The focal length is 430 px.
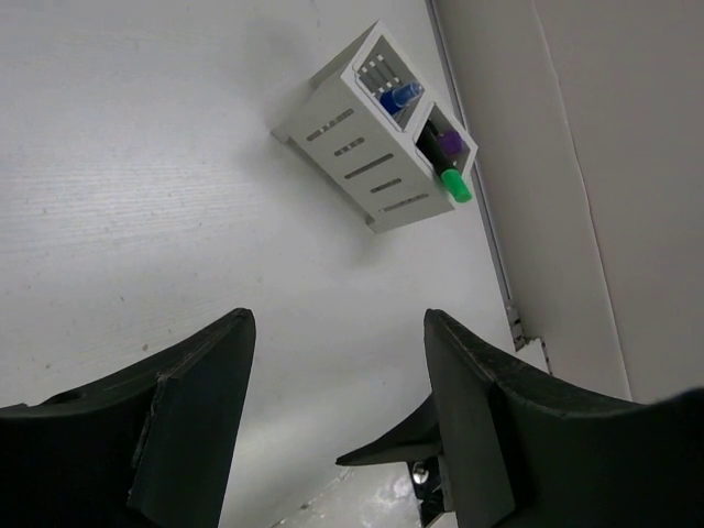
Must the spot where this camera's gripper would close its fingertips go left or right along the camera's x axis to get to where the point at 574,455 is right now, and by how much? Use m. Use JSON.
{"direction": "right", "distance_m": 0.033}

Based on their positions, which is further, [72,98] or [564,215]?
[564,215]

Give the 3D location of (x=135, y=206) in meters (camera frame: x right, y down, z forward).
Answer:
(-0.199, -0.058, 0.387)

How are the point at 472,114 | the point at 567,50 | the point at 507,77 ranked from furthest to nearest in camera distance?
the point at 472,114
the point at 507,77
the point at 567,50

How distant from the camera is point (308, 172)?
51.8 centimetres

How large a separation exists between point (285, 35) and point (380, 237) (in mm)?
277

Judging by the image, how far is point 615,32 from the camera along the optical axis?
608mm

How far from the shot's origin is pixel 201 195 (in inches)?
16.86

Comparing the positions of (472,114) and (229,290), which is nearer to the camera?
(229,290)

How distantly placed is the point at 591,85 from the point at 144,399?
0.76m

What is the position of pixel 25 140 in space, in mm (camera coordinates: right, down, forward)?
(-264, -104, 341)

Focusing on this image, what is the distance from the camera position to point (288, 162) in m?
0.50

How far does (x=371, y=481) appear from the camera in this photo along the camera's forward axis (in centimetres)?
50.7

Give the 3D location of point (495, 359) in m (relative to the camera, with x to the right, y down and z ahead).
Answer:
(0.031, 0.020, 0.096)

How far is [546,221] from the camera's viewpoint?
0.74 meters

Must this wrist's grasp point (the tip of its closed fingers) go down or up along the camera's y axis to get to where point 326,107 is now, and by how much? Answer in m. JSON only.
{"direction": "up", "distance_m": 0.180}

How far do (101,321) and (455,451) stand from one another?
343mm

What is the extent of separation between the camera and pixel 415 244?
2.040 ft

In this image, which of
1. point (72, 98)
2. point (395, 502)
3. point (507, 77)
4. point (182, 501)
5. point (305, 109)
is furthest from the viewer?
point (507, 77)

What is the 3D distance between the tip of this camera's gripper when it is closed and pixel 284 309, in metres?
0.33

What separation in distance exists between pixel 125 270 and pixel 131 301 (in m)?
0.03

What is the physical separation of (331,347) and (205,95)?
30.7 cm

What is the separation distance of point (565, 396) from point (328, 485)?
0.46 m

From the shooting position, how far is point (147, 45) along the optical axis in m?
0.42

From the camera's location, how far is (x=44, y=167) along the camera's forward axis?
0.35 metres

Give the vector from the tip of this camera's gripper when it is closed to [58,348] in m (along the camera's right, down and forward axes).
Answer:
(-0.228, 0.045, 0.186)

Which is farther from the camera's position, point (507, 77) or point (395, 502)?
point (507, 77)
